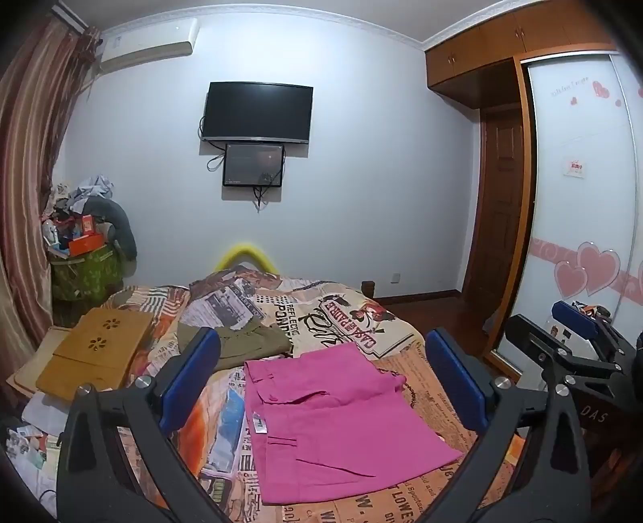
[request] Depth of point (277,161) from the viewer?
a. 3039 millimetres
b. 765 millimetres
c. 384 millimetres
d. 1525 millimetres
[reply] d
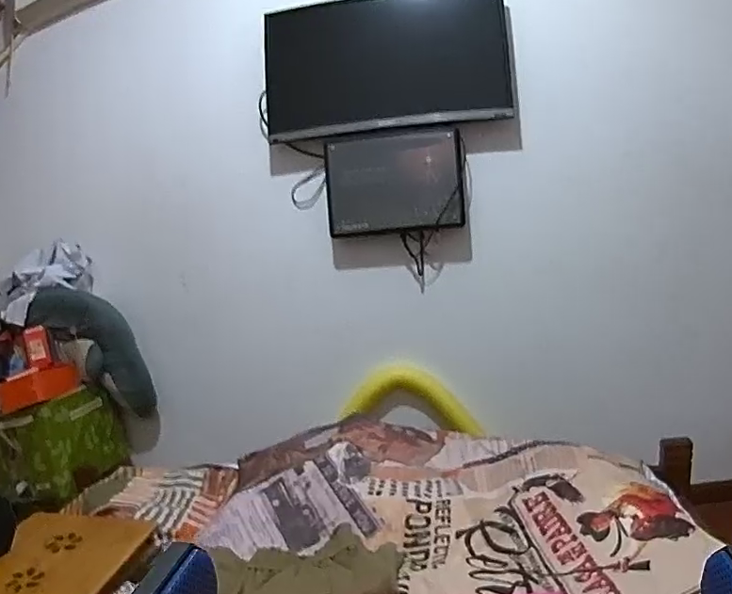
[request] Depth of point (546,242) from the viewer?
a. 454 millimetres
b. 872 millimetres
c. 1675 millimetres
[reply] c
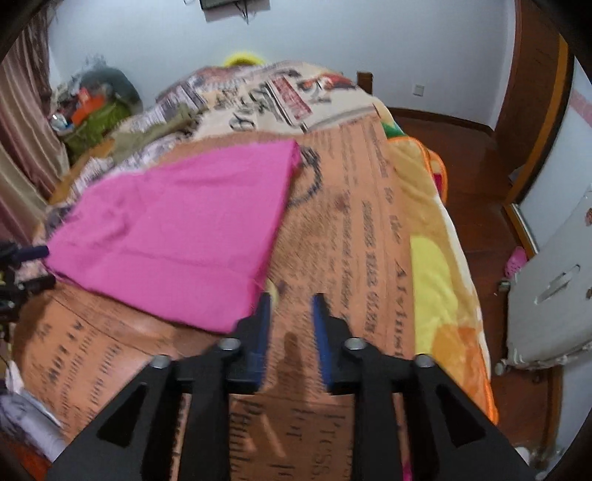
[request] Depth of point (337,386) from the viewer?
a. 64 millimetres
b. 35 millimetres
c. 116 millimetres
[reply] a
